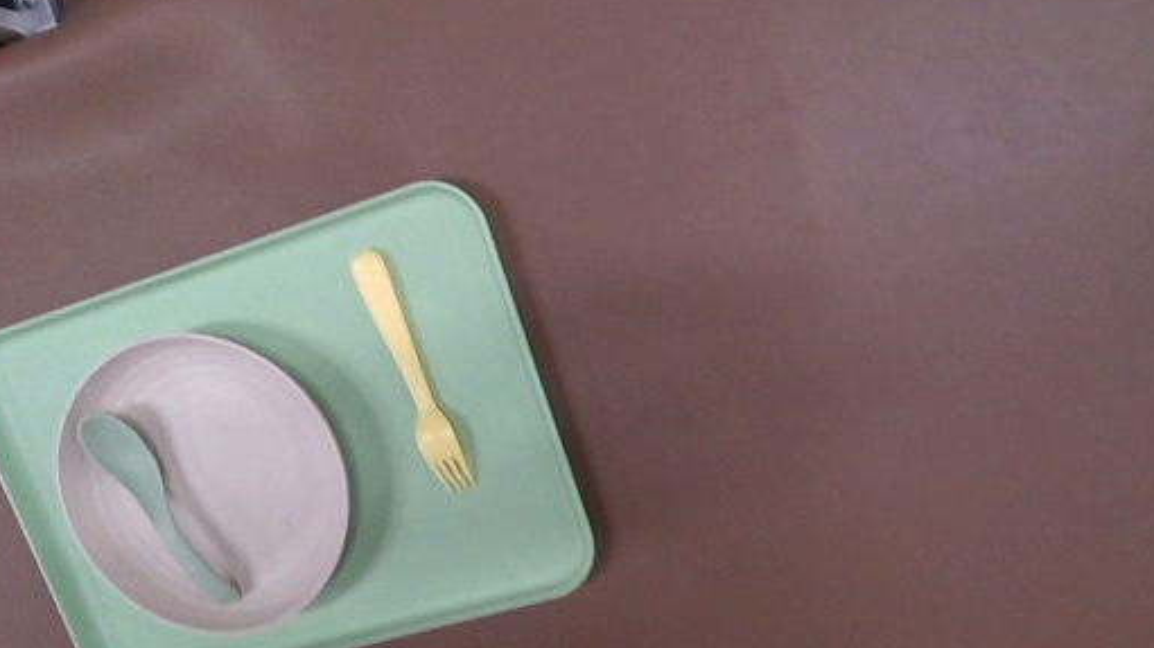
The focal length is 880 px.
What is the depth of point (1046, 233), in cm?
48.5
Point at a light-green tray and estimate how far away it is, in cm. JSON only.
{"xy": [432, 558], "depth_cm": 56.4}
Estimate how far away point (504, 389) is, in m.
0.536
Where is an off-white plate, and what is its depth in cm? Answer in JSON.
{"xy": [247, 450], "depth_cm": 55.9}
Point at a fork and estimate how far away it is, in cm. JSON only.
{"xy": [439, 443], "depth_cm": 54.4}
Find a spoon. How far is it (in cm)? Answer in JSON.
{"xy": [111, 443], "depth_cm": 54.9}
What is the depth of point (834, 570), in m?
0.539
